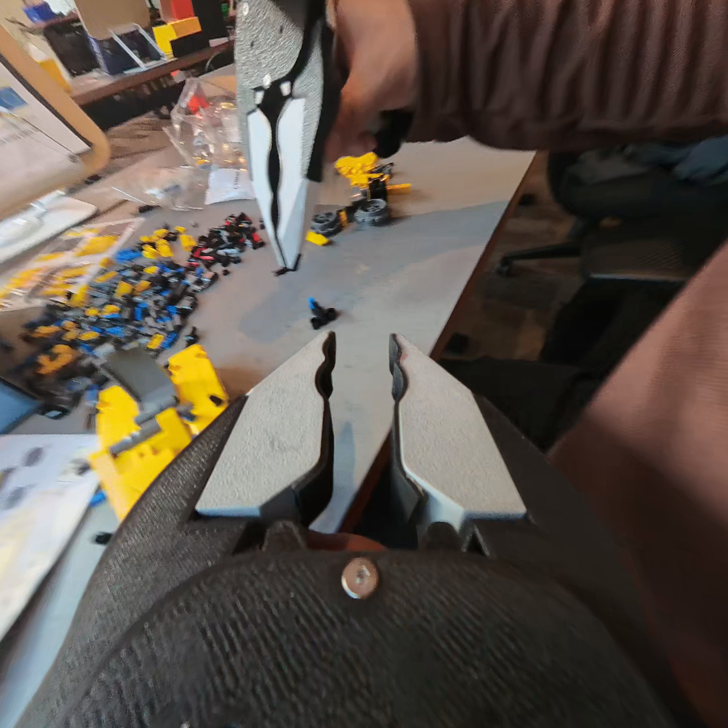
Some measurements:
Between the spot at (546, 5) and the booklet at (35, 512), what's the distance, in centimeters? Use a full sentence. The distance separating the spot at (546, 5) and the booklet at (35, 512) is roughly 43.9 cm.
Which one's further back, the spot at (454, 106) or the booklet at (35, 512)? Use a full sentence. Comparing the spot at (454, 106) with the booklet at (35, 512), the object at greater depth is the spot at (454, 106).
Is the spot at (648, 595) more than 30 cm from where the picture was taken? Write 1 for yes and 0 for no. 0
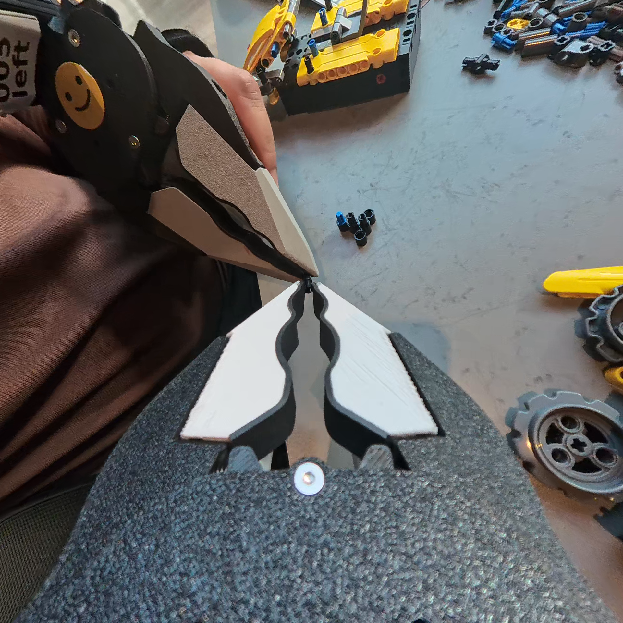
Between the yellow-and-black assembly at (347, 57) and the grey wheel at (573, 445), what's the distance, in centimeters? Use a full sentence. The distance separating the yellow-and-black assembly at (347, 57) and the grey wheel at (573, 445) is roughly 25.9 cm.
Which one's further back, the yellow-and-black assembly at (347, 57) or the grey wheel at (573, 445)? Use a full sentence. Comparing the yellow-and-black assembly at (347, 57) with the grey wheel at (573, 445), the object at greater depth is the yellow-and-black assembly.
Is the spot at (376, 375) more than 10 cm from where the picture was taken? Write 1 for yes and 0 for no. 0
